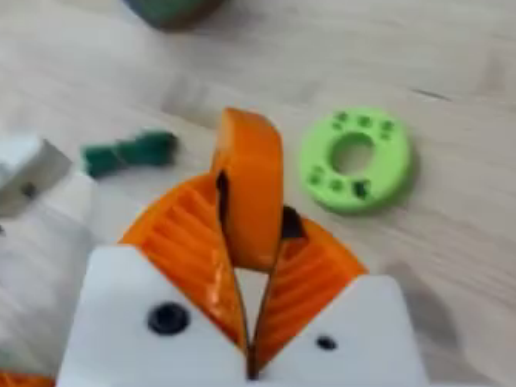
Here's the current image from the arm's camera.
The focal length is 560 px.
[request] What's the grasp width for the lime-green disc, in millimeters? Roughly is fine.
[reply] 85 mm.
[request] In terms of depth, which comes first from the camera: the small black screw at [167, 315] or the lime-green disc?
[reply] The small black screw.
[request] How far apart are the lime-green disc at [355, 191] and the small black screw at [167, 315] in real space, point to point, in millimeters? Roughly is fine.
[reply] 296 mm.
